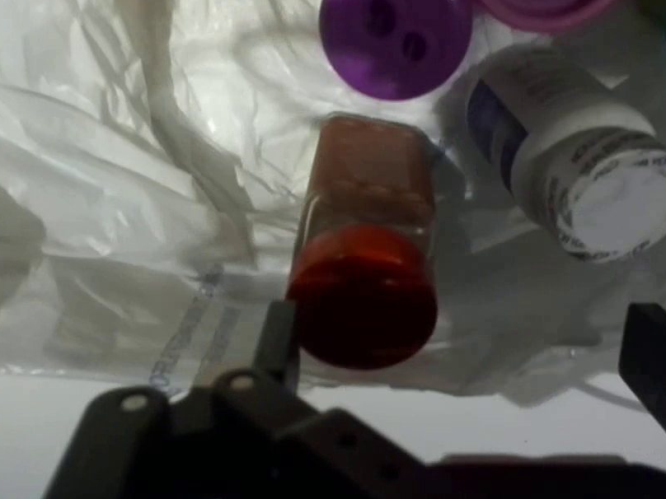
**Question:** distance the red-capped spice jar at 368,221 and the purple button-topped container at 396,21
Measure in millimeters.
**Answer:** 58

**Question:** Find the distance between the red-capped spice jar at 368,221 and the camera. Measure in millimeters.
**Answer:** 178

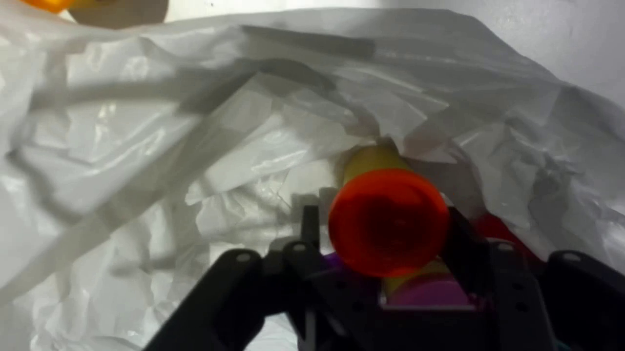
**Question:** distance the surface at 112,277 and the red-lidded tub at 385,212
Measure in millimeters.
**Answer:** 138

**Question:** Find the distance between the red-lidded tub at 385,212 and the camera. Measure in millimeters.
**Answer:** 149

